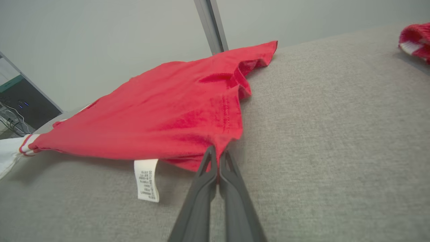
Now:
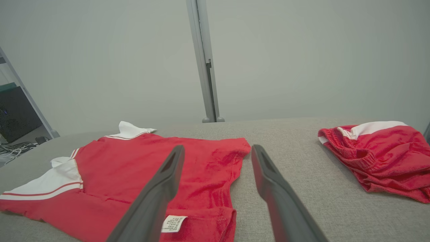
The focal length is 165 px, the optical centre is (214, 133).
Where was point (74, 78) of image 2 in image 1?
[61, 48]
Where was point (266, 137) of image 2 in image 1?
[304, 63]
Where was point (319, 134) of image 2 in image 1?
[402, 38]
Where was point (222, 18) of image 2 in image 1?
out of view
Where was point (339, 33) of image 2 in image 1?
out of view
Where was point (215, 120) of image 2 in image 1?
hidden
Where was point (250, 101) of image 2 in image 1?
[269, 31]
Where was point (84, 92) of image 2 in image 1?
[76, 63]
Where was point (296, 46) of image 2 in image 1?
out of view
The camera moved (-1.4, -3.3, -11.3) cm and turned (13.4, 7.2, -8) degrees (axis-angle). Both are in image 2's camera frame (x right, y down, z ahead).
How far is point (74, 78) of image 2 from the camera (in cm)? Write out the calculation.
Match in image 1: (61, 48)
Lens distortion: too large to triangulate
Estimated depth ≈ 80.0 cm
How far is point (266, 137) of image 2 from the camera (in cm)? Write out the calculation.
Match in image 1: (304, 63)
Lens distortion: small
Without the rotation = (304, 63) rotated by (-13.4, -7.2, 8) degrees = (280, 118)
Disparity in y = 118 - 137 = -19 px
Pixels from centre = 118 - 133 = -15 px
Depth = (focal length × move down - pixels from centre × move ahead) / disparity = (165 × (-3.3) - (-15) × (-11.3)) / (-19) = (-544.5 - 169.5) / (-19) = -714 / (-19) = 37.6 cm
